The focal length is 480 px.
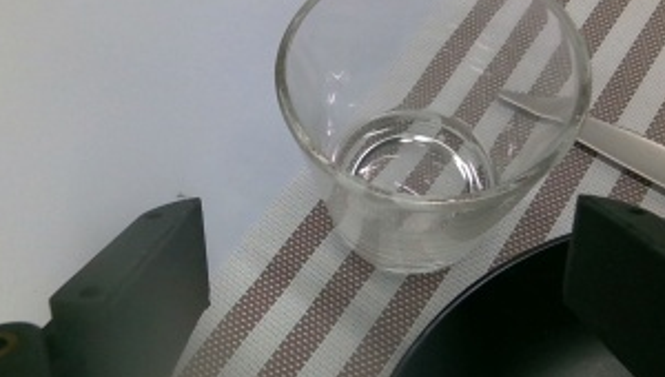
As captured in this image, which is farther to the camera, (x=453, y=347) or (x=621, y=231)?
(x=453, y=347)

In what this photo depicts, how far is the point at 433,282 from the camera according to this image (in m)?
0.176

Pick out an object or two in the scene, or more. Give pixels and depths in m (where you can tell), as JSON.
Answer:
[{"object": "striped mat", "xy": [318, 318], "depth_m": 0.175}, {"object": "clear glass", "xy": [433, 105]}]

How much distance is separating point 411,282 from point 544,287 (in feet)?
0.152

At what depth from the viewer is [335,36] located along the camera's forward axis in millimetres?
139

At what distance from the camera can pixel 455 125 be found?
193 millimetres

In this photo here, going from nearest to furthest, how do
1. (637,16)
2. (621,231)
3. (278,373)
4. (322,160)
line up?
(621,231) → (322,160) → (278,373) → (637,16)

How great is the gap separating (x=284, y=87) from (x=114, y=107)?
13.8 cm

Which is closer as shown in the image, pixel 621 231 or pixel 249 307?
pixel 621 231

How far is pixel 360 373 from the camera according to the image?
166mm

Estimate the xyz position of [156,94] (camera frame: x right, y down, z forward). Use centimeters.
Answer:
(-8.0, -4.3, 22.1)

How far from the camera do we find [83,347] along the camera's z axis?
6.6 centimetres

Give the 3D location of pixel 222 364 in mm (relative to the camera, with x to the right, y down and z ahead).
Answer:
(-39, 63, 171)

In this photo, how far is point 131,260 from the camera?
0.246 feet

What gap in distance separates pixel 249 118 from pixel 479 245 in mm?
110

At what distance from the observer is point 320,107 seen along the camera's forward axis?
146mm

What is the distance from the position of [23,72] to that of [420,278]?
0.209m

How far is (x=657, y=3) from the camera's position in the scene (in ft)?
0.716
